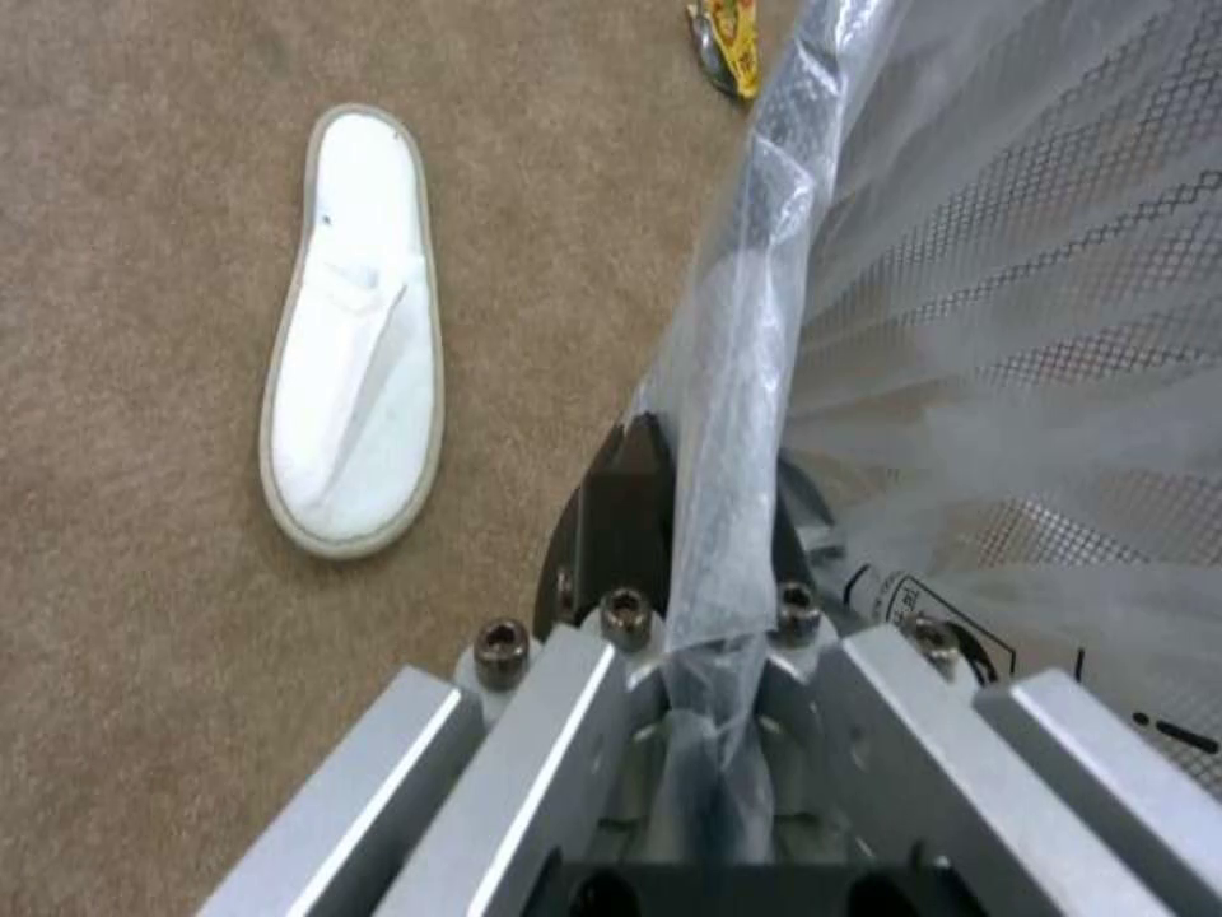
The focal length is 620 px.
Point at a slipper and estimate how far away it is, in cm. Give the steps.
Location: (354, 396)
Endpoints: (280, 322), (441, 344)
Size in the image = sqrt((441 - 280)^2 + (344 - 322)^2) = 162 px
Actual size ≈ 10.3 cm
Distance = focal length * actual size / size in the image = 620 * 10.3 / 162 = 39.4 cm
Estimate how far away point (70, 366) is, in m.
0.368
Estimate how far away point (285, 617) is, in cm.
36.5
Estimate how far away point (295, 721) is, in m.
0.351
